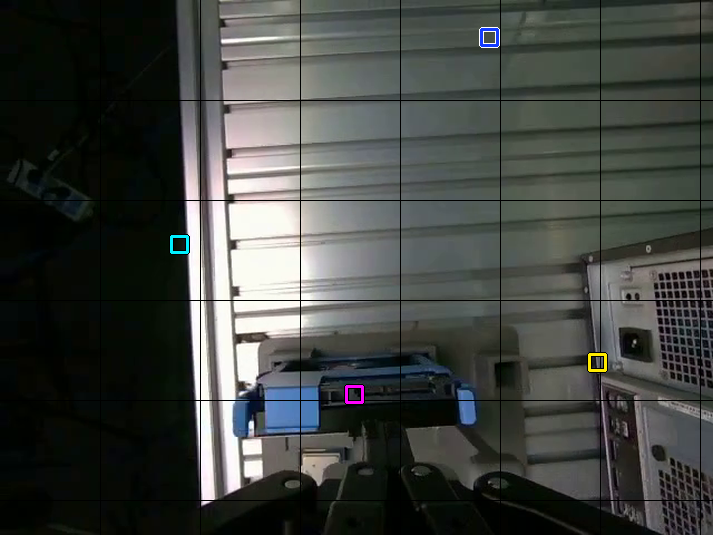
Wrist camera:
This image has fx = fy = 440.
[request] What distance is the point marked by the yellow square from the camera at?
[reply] Somewhere near 36.5 cm.
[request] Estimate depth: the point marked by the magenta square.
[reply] Estimated at 21.7 cm.
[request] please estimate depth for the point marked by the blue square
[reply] Roughly 39.2 cm from the viewpoint.
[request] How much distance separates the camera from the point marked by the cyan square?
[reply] About 120.3 cm from the camera.
